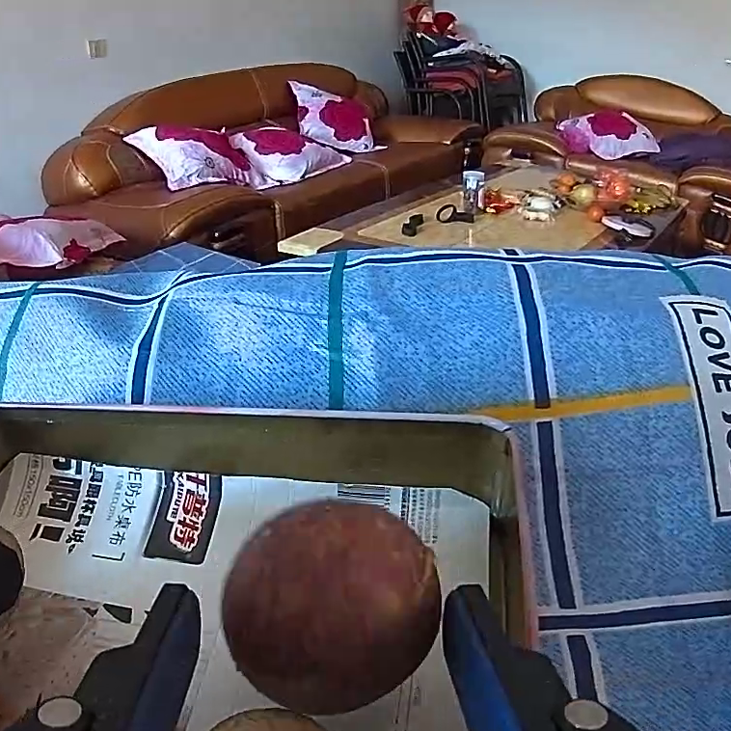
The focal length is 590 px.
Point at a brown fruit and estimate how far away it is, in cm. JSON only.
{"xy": [329, 609], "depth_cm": 10.9}
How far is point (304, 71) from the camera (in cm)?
275.3
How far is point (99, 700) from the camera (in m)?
0.079
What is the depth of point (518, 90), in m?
3.267
